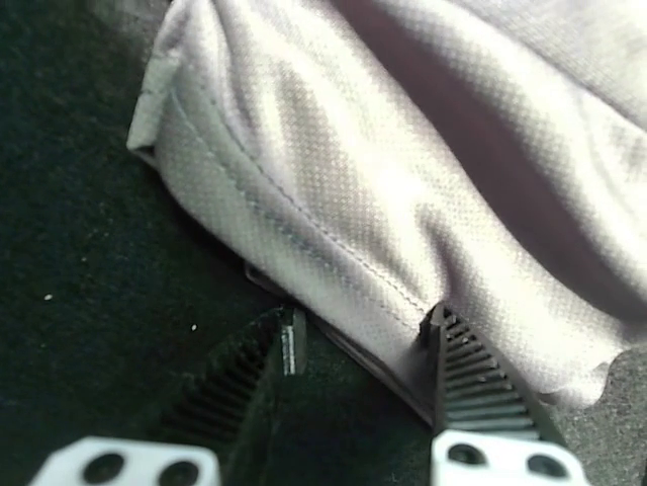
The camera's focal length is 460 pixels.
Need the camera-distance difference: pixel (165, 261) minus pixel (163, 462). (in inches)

1.9

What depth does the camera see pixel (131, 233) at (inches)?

4.6

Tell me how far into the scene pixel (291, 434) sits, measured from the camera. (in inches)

5.4

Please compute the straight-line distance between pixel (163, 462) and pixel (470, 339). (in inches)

2.8

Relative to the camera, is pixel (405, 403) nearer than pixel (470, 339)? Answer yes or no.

No.

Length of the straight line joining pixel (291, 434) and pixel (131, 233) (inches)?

2.9

